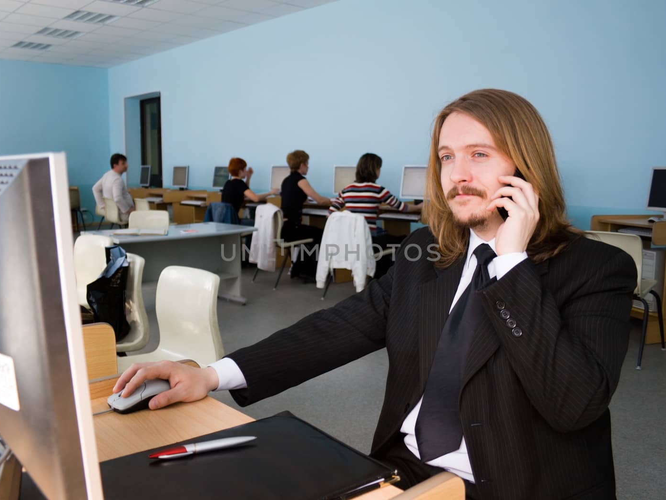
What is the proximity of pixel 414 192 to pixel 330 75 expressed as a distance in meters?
1.86

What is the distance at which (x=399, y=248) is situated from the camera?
59.1 inches

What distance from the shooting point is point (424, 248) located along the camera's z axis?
1.37 m

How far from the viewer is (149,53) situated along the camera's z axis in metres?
9.33

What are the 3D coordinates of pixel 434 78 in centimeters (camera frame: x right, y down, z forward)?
(96, -162, 555)

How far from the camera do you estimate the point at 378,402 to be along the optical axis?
2890 mm

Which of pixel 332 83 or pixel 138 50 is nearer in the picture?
pixel 332 83

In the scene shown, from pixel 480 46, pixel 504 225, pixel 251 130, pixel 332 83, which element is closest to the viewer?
pixel 504 225

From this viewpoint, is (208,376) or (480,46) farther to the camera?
(480,46)

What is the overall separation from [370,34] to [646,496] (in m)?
5.15

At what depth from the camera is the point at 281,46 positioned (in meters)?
7.14

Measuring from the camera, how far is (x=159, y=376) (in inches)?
40.8

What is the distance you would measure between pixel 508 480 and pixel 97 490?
2.44 ft

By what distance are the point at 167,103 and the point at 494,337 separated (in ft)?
29.7

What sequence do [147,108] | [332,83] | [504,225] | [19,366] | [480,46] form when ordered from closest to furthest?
[19,366] → [504,225] → [480,46] → [332,83] → [147,108]

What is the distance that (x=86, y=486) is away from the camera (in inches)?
18.6

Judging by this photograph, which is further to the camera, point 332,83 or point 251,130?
point 251,130

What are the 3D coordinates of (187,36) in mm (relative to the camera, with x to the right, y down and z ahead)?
(-2018, -2960, 8111)

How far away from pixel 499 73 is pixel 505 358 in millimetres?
4517

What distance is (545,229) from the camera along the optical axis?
1.17 m

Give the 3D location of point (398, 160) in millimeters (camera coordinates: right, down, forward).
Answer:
(670, -916, 5974)

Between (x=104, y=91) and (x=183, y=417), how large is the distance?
36.2 ft

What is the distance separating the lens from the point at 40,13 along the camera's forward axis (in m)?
6.91
